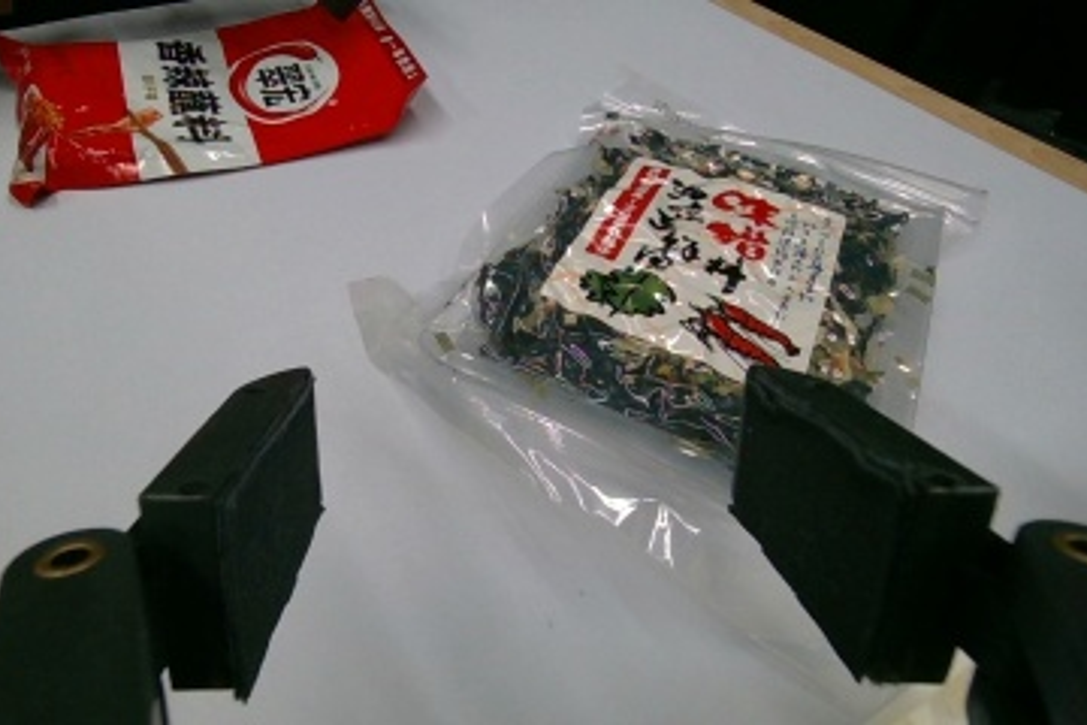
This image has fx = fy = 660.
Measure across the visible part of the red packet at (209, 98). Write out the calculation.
Real size ≈ 20.6 cm
Edges: (18, 119), (423, 76)
Size in pixels = √((423 − 18)² + (119 − 76)²) = 407 px
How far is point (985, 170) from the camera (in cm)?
34.8
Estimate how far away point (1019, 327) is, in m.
0.271
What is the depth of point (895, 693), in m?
0.176
